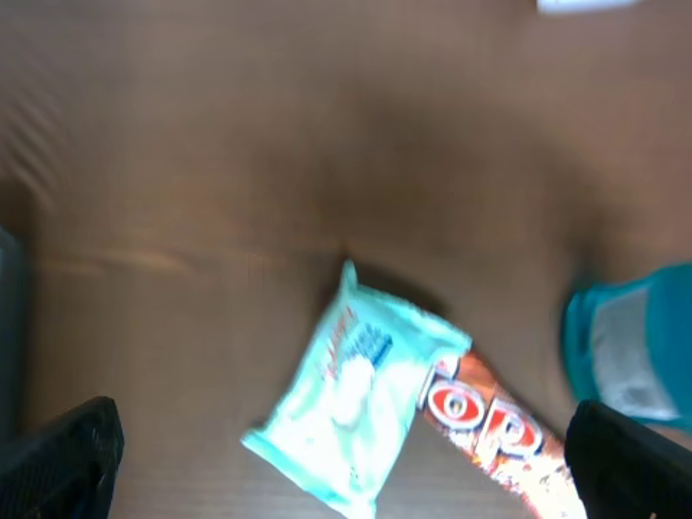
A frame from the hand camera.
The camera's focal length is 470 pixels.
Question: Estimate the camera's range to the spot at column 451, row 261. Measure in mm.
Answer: Roughly 304 mm.

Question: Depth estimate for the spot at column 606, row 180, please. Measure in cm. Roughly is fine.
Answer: Close to 31 cm.

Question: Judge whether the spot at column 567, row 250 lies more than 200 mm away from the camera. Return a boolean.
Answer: True

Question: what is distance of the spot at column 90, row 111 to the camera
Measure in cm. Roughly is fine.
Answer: I'd estimate 34 cm.

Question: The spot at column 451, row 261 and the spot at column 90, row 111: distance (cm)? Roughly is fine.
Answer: Estimated: 28 cm.

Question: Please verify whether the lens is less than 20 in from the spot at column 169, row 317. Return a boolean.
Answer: True

